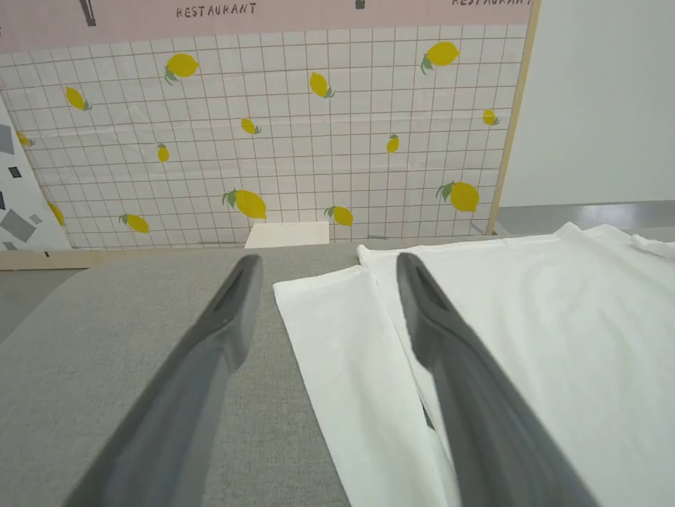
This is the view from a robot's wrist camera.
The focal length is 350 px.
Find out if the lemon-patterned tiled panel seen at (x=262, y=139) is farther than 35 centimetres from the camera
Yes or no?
yes
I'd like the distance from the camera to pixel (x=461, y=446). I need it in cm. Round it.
7 centimetres
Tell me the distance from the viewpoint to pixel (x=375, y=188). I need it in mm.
944 millimetres
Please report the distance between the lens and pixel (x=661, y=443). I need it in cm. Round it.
23 centimetres
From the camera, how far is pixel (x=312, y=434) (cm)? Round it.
25 centimetres
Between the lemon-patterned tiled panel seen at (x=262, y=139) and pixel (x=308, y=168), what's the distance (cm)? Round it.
14 centimetres
